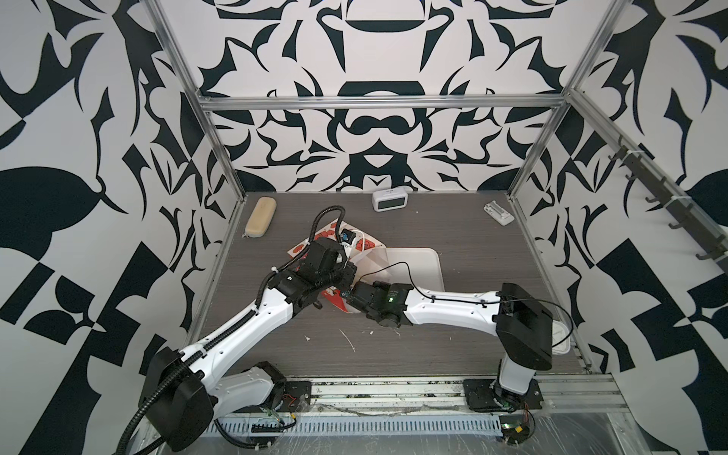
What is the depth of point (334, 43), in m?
0.833
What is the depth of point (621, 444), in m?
0.690
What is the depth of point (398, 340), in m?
0.849
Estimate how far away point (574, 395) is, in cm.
76.1
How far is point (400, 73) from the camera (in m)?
0.896
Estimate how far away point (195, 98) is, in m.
0.924
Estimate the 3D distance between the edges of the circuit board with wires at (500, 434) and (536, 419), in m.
0.094
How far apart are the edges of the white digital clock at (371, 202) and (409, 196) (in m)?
0.152
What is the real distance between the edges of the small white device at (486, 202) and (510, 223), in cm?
12.0
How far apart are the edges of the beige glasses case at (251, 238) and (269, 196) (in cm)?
18.6
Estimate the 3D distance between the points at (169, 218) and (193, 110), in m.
0.378
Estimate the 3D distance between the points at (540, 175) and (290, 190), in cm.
101.6
